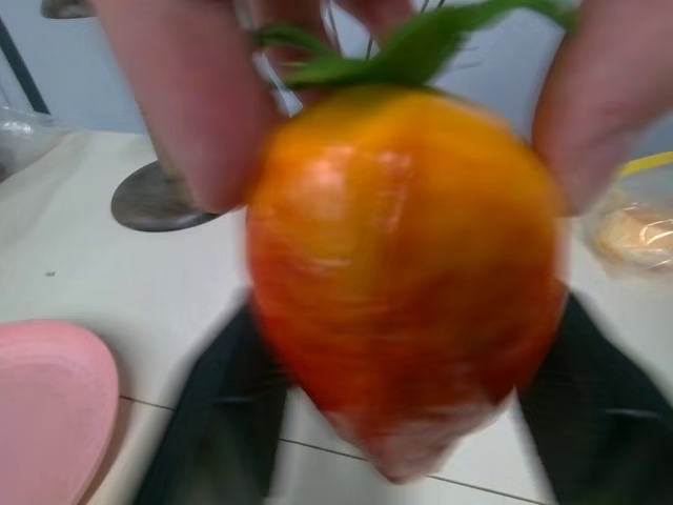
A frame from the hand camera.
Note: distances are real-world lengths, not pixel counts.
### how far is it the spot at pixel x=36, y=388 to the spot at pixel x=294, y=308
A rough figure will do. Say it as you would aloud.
thirty-three centimetres

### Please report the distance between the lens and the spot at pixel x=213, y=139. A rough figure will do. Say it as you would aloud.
six centimetres

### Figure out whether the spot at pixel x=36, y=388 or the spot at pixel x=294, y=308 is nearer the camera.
the spot at pixel x=294, y=308

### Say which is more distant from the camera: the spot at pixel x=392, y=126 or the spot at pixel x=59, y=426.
the spot at pixel x=59, y=426

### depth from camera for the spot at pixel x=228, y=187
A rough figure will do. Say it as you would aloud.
six centimetres

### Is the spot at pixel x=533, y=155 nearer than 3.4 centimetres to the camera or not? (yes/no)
no

